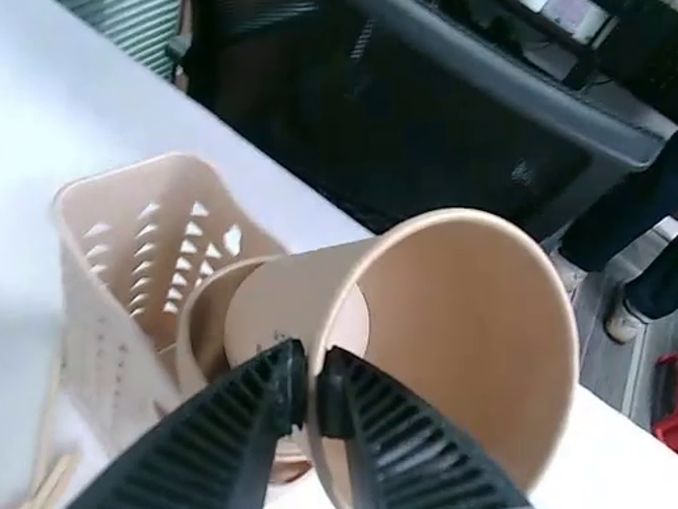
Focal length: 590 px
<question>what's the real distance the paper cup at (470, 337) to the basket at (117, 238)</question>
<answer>Approx. 17.4 centimeters</answer>
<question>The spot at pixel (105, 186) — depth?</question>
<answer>Approx. 25.2 centimeters</answer>
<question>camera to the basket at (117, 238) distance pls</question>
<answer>Approx. 28.1 centimeters</answer>
